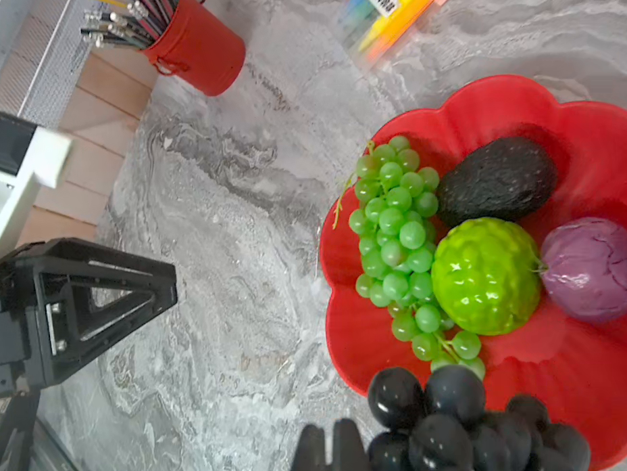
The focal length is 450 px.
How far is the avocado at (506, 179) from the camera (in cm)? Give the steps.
True size ≈ 8.2 cm
Edges: (438, 186), (557, 175)
Apparent size = sqrt((557 - 438)^2 + (186 - 175)^2) = 120 px
Depth = focal length * true size / apparent size = 450 * 8.2 / 120 = 30.7 cm
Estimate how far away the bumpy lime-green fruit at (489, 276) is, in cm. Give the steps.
True size ≈ 6.9 cm
Edges: (432, 276), (539, 276)
Apparent size = 539 - 432 = 107 px
Depth = focal length * true size / apparent size = 450 * 6.9 / 107 = 29.0 cm
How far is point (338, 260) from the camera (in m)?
0.385
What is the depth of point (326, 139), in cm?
50.1
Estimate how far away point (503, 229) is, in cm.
30.1
